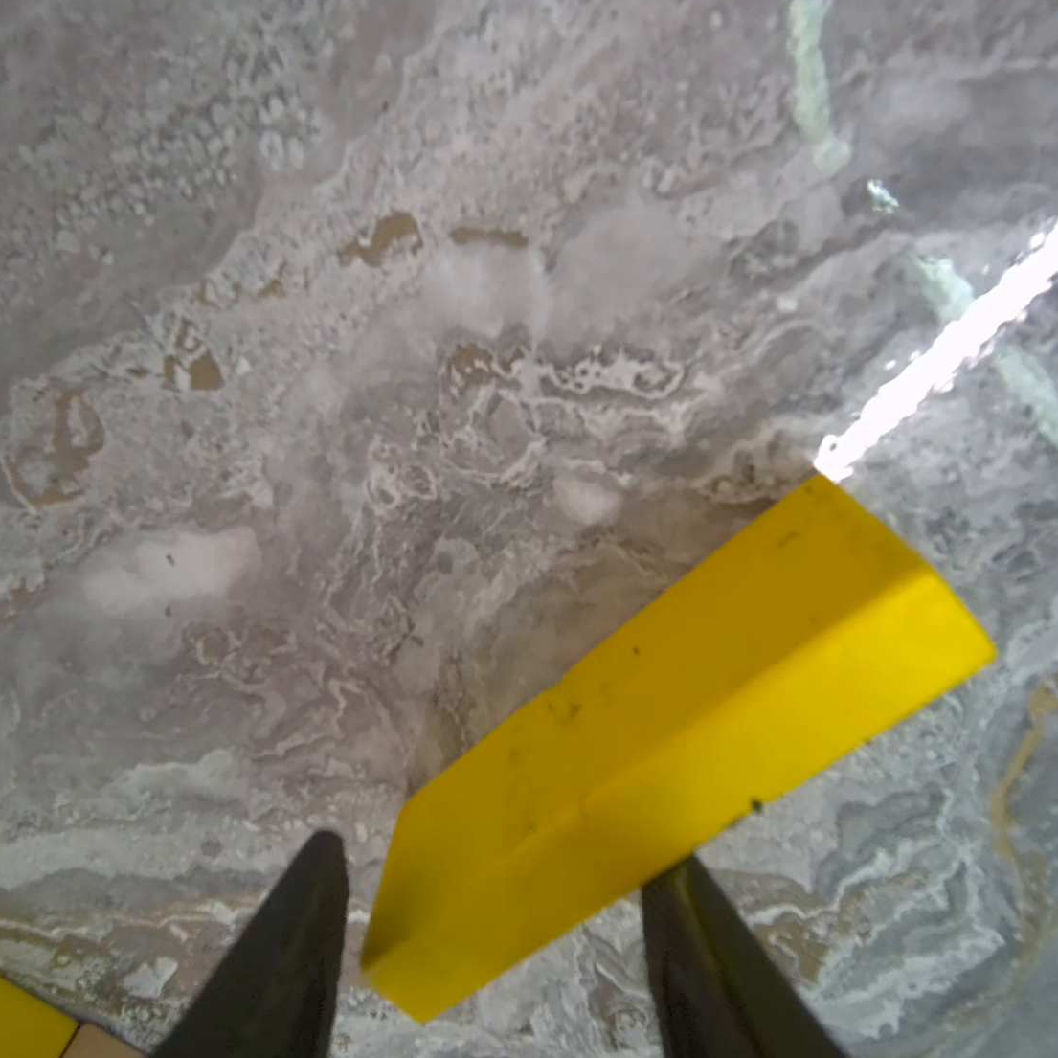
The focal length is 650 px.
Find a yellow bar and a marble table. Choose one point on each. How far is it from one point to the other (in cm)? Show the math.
Yellow bar: at (676, 725), depth ≈ 7.6 cm
Marble table: at (379, 276), depth ≈ 9.0 cm
Difference across the image ≈ 6.6 cm
Depth difference = 9.0 - 7.6 = 1.4 cm
Distance = sqrt(difference across the image^2 + depth difference^2) = sqrt(6.6^2 + 1.4^2) = 6.7 cm
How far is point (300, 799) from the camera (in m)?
0.121
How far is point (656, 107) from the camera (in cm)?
8.0
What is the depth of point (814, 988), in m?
0.125
